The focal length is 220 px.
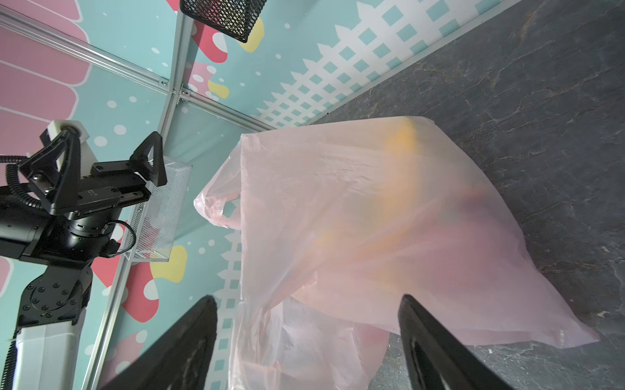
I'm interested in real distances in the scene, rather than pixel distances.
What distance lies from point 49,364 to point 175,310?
417 mm

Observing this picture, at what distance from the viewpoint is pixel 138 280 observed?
638 millimetres

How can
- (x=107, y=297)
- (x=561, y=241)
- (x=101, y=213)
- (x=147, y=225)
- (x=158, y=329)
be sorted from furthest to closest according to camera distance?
(x=158, y=329) → (x=107, y=297) → (x=147, y=225) → (x=101, y=213) → (x=561, y=241)

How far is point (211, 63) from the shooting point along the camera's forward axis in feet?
2.024

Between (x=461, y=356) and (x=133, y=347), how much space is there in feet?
2.816

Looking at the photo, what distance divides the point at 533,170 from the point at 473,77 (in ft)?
0.556

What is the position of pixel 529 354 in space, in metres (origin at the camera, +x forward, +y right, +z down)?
(0.248, 0.251, 0.177)

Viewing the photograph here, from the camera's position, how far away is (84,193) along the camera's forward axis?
272 mm

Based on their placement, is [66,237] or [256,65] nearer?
[66,237]

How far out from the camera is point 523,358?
0.822ft

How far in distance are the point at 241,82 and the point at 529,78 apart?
25.68 inches

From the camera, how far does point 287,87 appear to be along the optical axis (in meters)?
0.665

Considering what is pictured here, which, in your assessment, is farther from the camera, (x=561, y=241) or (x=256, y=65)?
(x=256, y=65)

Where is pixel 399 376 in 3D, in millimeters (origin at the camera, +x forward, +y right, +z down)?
(353, 147, 286)

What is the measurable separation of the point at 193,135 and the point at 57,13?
38.5 centimetres

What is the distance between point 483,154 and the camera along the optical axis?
0.326 meters

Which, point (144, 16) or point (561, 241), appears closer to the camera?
point (561, 241)

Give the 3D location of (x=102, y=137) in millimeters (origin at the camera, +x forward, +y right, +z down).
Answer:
(624, -586, -132)

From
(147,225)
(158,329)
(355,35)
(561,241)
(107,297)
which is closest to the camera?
(561,241)

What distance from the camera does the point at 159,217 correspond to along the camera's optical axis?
56.0 centimetres

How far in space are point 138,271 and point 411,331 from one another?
0.794 metres

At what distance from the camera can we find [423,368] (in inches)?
3.00

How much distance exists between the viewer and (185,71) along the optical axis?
2.176 feet
